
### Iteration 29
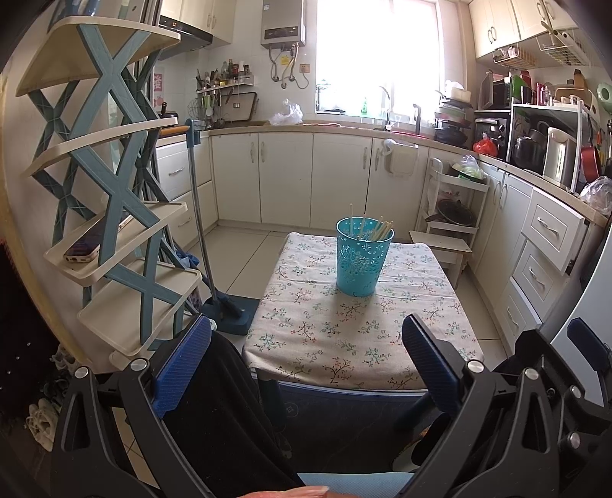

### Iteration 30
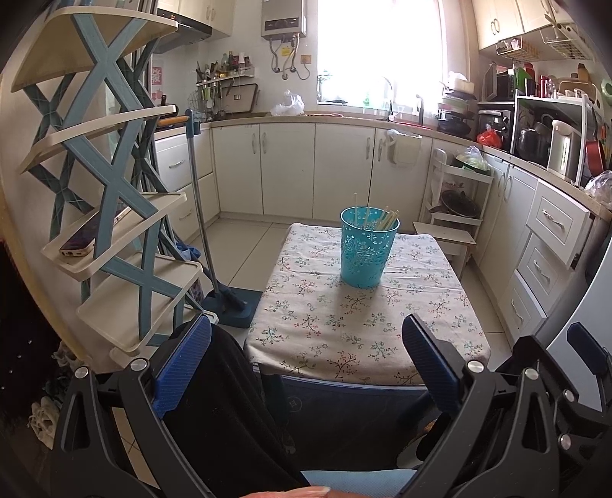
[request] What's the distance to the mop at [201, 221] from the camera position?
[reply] 68 centimeters
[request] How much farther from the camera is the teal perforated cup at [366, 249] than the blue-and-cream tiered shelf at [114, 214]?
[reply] 25 centimeters
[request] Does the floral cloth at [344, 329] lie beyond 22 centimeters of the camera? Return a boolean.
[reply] True
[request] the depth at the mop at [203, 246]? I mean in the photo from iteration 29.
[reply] 73 centimeters
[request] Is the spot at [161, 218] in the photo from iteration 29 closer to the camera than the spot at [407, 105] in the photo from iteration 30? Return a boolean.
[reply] True
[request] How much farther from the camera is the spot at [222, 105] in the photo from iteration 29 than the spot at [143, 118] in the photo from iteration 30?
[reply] 145 centimeters
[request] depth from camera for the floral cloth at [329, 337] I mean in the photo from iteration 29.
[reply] 44 centimeters
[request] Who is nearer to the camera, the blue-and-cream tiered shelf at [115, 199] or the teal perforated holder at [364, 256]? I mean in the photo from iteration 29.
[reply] The blue-and-cream tiered shelf
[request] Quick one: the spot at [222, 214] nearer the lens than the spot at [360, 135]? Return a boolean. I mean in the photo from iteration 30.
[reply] False
